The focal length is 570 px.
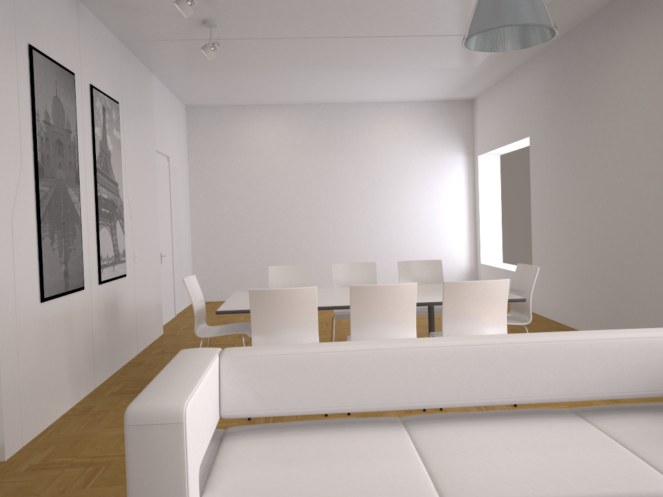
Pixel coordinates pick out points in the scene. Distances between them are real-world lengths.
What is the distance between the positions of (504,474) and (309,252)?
28.2ft

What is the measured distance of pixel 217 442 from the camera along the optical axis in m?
2.31

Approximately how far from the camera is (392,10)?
17.6 ft

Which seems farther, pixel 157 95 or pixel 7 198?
pixel 157 95

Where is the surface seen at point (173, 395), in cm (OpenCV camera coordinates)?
(-49, 49, 177)

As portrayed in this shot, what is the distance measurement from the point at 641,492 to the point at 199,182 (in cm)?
930

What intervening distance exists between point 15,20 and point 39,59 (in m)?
0.33

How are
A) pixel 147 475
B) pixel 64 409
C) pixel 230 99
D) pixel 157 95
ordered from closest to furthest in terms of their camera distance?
pixel 147 475
pixel 64 409
pixel 157 95
pixel 230 99

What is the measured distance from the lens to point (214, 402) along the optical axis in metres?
2.18

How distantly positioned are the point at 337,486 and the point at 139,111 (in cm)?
574

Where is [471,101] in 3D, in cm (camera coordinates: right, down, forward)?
(256, -246, 1049)

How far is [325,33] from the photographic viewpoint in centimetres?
597

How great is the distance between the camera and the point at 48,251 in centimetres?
410

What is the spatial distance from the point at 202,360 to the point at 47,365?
94.4 inches

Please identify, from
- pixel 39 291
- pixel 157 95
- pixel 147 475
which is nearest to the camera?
pixel 147 475

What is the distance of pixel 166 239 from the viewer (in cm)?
830

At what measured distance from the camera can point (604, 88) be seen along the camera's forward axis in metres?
5.98

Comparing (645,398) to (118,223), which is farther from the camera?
(118,223)

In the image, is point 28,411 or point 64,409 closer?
point 28,411

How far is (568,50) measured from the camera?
673cm

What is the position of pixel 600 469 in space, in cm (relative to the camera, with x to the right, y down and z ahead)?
(89, 77, 190)

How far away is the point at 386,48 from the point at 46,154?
3925mm

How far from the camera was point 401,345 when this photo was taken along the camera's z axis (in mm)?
2379
